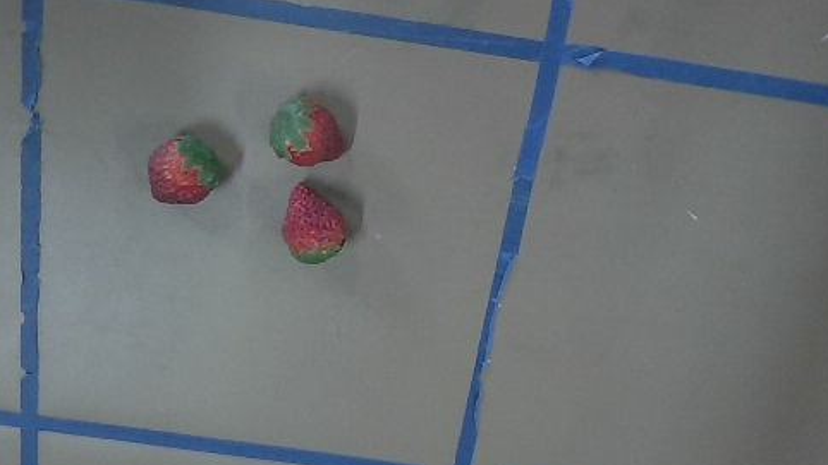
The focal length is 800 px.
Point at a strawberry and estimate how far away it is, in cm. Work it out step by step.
Position in the image: (316, 235)
Edge pixels: (288, 205), (336, 253)
Size in the image = √((336 − 288)² + (253 − 205)²) = 68 px
Actual size ≈ 3.2 cm
Depth = focal length × actual size ÷ size in the image = 800 × 3.2 ÷ 68 = 37.6 cm
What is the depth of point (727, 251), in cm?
40.8
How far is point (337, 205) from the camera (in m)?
0.402
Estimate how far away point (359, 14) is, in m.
0.371
